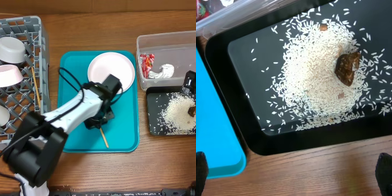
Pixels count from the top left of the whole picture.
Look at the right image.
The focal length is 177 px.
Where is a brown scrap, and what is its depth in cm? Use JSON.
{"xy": [348, 67], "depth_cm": 21.8}
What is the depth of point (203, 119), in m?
0.323
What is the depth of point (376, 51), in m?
0.226
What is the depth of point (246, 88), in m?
0.281
